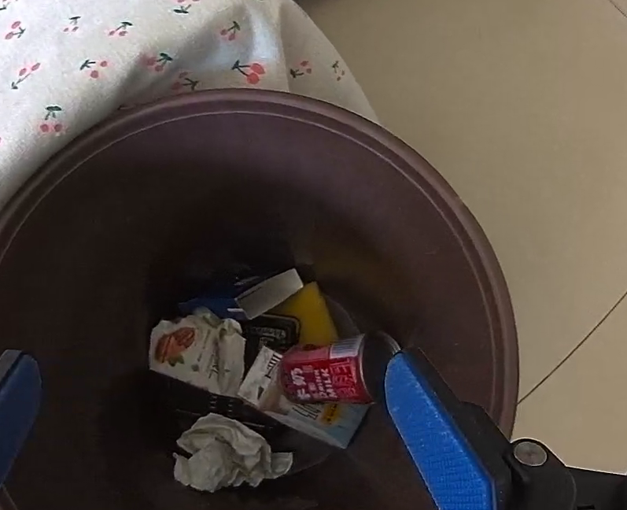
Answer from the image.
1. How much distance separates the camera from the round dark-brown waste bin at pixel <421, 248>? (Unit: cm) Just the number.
24
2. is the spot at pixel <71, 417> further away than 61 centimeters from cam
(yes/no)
No
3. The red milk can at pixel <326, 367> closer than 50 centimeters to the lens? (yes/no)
Yes
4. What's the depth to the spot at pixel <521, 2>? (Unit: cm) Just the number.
58
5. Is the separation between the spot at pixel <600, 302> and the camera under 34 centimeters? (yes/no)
No
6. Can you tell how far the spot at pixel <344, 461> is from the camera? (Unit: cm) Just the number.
41
